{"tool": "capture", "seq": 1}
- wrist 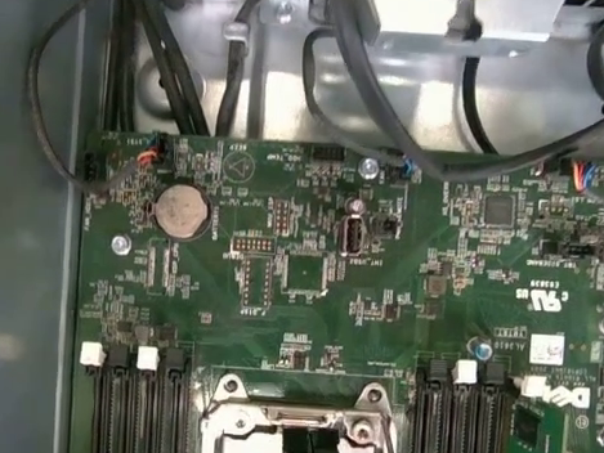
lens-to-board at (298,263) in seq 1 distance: 0.199 m
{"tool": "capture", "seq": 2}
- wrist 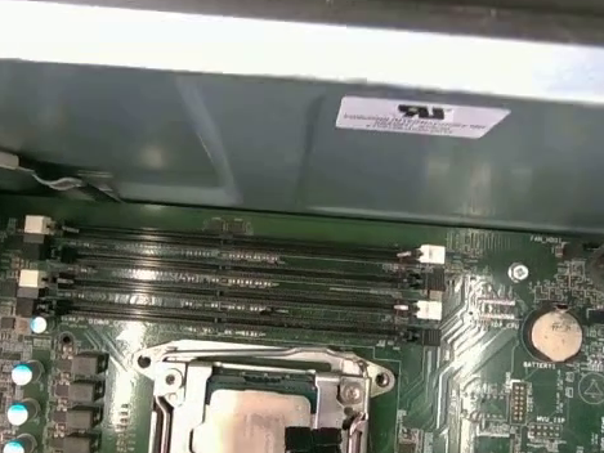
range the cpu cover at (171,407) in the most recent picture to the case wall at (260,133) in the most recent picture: 0.125 m
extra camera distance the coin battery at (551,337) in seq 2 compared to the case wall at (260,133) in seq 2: 0.084 m
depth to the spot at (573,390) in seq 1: 0.199 m
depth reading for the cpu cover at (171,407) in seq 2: 0.191 m
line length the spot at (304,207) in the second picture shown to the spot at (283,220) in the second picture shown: 0.015 m
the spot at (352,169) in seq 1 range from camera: 0.201 m
